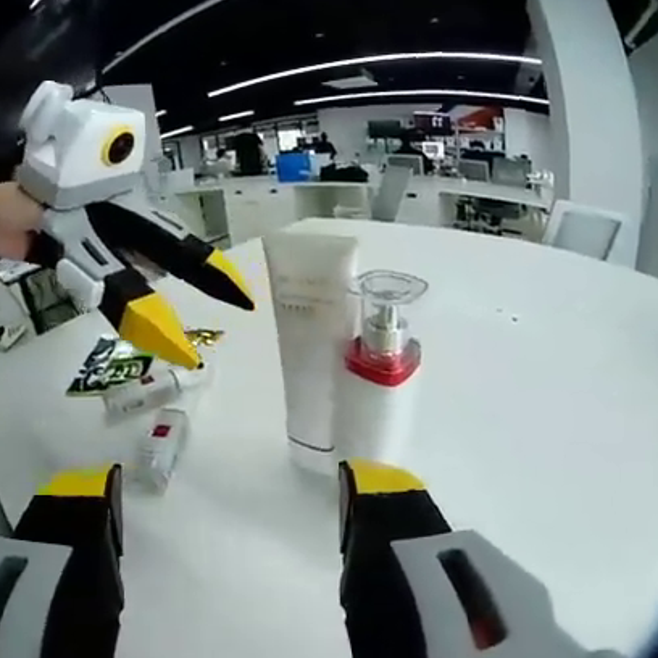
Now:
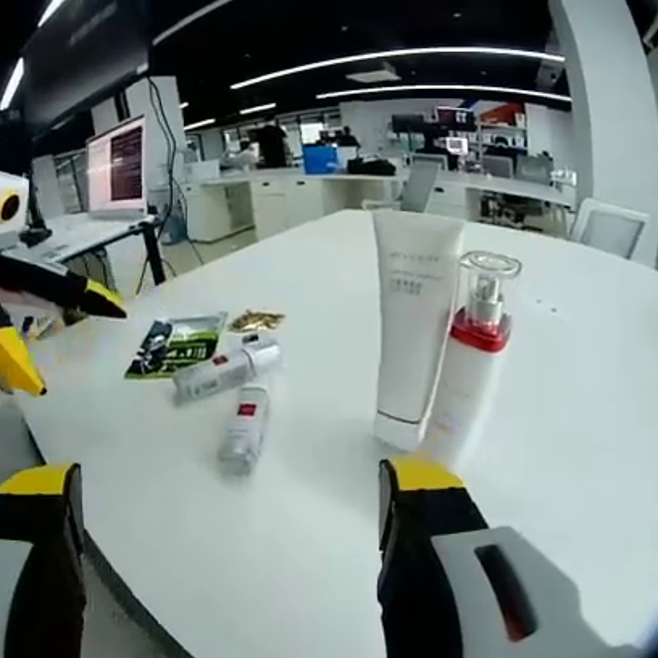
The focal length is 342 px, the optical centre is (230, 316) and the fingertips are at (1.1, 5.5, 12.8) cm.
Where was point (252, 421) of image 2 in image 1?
[165, 442]
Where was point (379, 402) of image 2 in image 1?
[289, 429]
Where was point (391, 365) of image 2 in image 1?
[291, 392]
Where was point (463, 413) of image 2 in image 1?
[367, 445]
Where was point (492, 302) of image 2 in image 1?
[391, 330]
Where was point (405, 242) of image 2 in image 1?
[294, 265]
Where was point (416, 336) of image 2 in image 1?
[313, 364]
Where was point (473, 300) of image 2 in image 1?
[368, 329]
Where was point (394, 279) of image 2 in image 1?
[284, 304]
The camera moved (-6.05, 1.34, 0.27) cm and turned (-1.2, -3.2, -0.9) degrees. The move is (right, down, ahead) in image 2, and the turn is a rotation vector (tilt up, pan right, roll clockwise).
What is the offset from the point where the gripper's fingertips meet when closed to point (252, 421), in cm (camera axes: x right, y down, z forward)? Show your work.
Match in image 1: (165, 442)
Lens distortion: too large to triangulate
Depth ≈ 27.6 cm
Right of the camera ≈ 1.9 cm
Down from the camera ≈ 8.8 cm
From the fingertips = (right, down, depth) - fingertips = (1.9, 8.8, 27.6) - (1.1, 5.5, 12.8) = (0.8, 3.3, 14.8) cm
Between the fingers? no
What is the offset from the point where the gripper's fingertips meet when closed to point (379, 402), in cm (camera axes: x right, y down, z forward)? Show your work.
Match in image 1: (289, 429)
Lens distortion: too large to triangulate
Depth ≈ 24.9 cm
Right of the camera ≈ 11.9 cm
Down from the camera ≈ 6.9 cm
From the fingertips = (right, down, depth) - fingertips = (11.9, 6.9, 24.9) - (1.1, 5.5, 12.8) = (10.8, 1.4, 12.1) cm
Between the fingers? no
